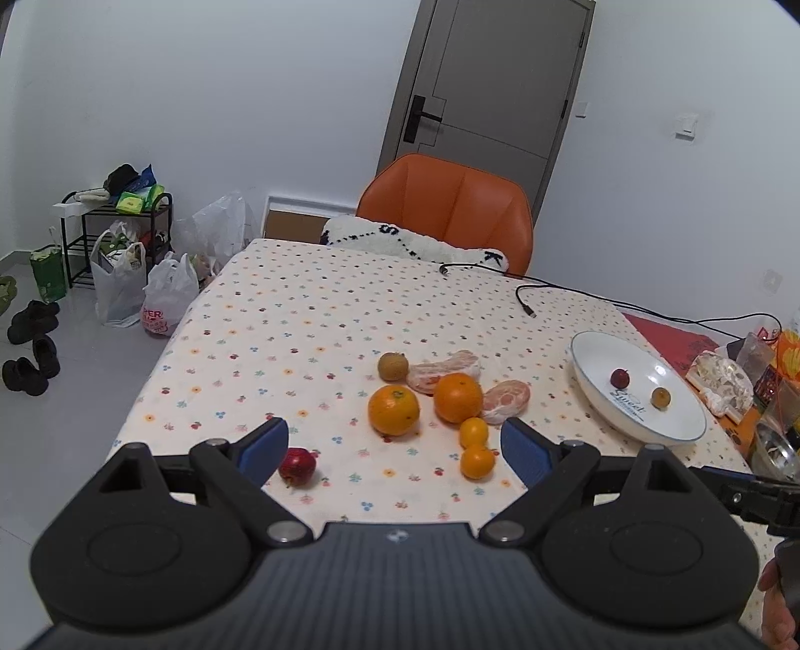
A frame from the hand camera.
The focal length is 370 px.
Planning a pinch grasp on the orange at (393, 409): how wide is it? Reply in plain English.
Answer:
About 0.037 m, judging by the image.
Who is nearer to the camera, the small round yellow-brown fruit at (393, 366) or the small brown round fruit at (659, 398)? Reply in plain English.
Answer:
The small round yellow-brown fruit is nearer.
